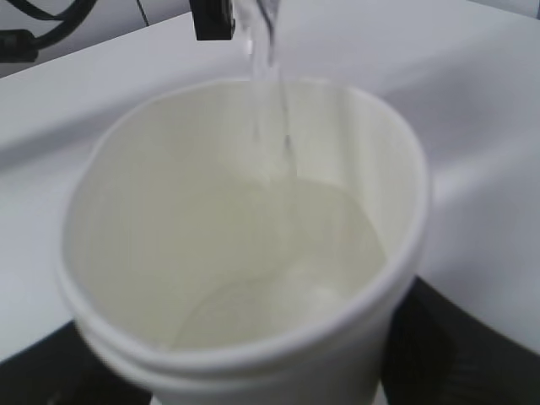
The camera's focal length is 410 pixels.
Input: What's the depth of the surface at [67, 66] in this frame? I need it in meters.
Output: 0.619 m.
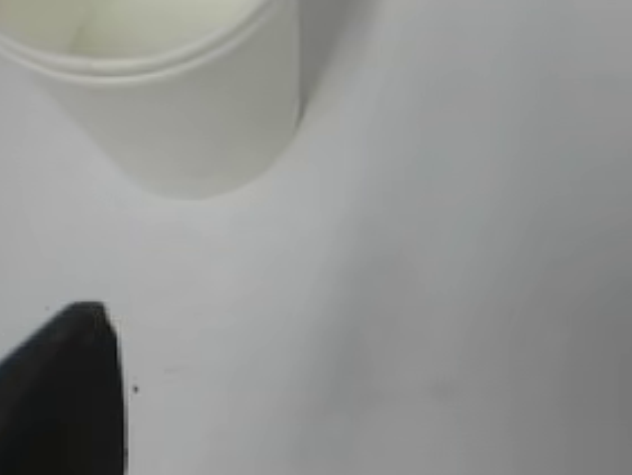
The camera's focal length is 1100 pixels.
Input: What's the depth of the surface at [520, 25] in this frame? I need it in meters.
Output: 0.303 m.
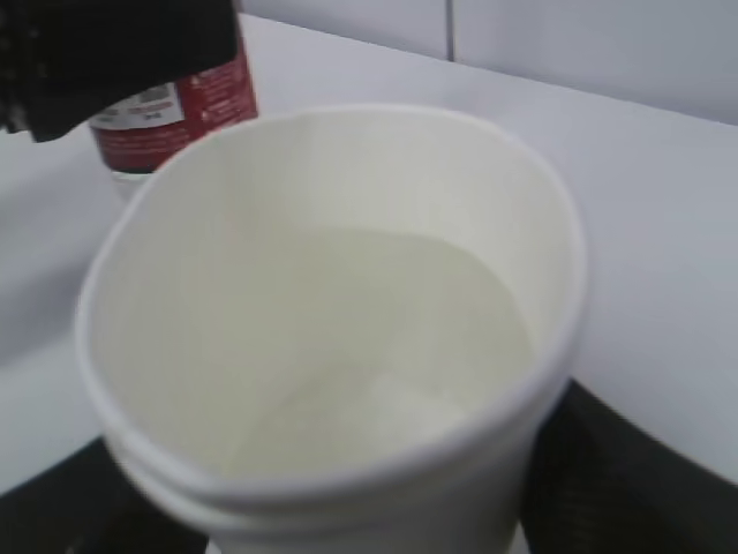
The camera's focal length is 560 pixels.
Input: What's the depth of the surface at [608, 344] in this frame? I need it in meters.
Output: 0.221 m.
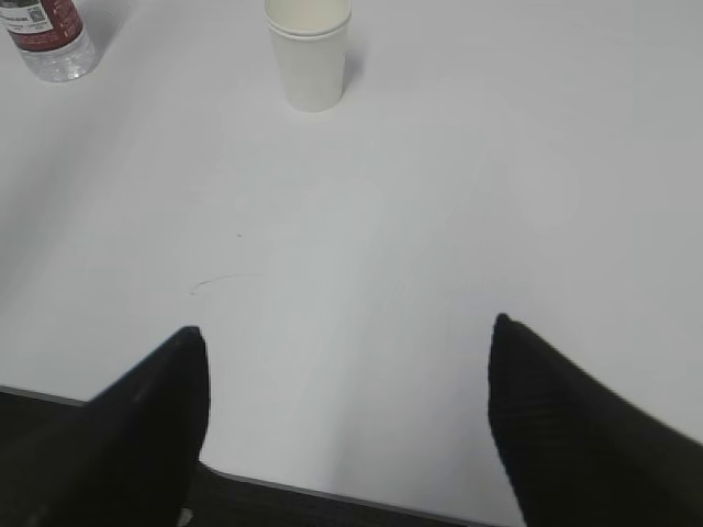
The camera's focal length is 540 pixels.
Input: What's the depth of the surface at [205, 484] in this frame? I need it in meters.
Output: 0.312 m.
